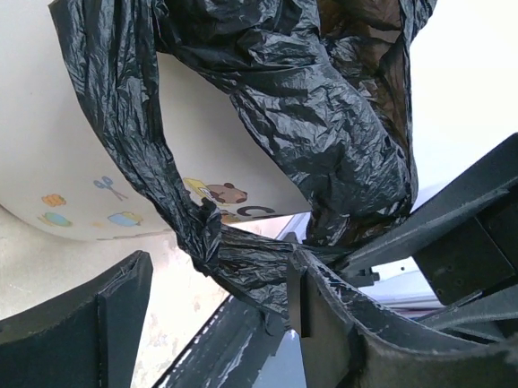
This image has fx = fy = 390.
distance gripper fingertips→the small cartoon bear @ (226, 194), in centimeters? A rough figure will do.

5

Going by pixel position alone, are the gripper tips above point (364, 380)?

yes

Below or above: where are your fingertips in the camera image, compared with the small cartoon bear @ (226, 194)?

below

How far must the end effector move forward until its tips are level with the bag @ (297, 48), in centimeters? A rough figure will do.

5

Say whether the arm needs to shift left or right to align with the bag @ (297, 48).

right

